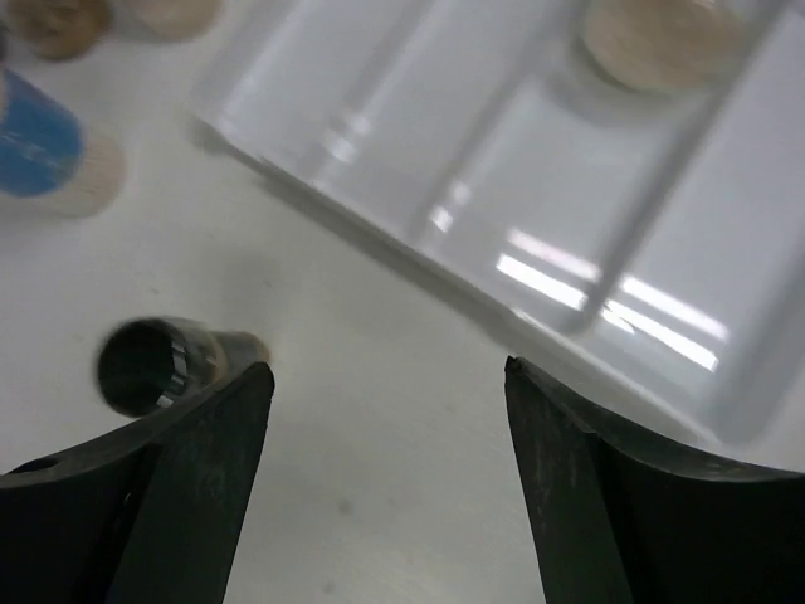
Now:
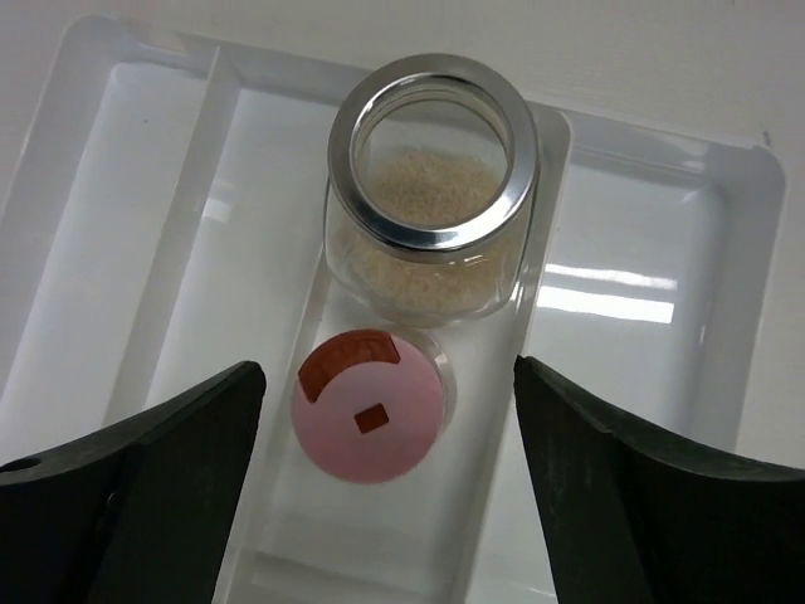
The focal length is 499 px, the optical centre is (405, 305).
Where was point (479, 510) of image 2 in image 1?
[625, 257]
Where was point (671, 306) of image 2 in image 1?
out of view
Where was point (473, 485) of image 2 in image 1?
[625, 237]
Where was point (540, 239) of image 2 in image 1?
[744, 61]
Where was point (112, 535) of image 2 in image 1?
on the gripper
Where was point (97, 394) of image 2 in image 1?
[337, 79]
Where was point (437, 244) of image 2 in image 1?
out of view
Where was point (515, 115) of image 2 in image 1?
out of view
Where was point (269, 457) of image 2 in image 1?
[464, 166]
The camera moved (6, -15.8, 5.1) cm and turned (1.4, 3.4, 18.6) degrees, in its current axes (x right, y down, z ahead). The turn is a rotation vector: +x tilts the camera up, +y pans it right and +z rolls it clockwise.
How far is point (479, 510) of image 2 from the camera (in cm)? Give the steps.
Match in image 1: (625, 257)
Lens distortion: small
With the camera's turn undone = (625, 257) rotated by (-1.4, -3.4, -18.6) degrees = (566, 209)
Disparity in y = 209 - 510 = -301 px
Pixels from centre = 209 - 305 = -96 px
Depth = (focal length * move down - pixels from centre * move ahead) / disparity = (499 * (-15.8) - (-96) * 5.1) / (-301) = (-7884.2 - (-489.6)) / (-301) = -7394.6 / (-301) = 24.6 cm
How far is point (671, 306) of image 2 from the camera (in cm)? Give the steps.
Match in image 1: out of view, so can't triangulate
Estimated depth ~ 25.4 cm
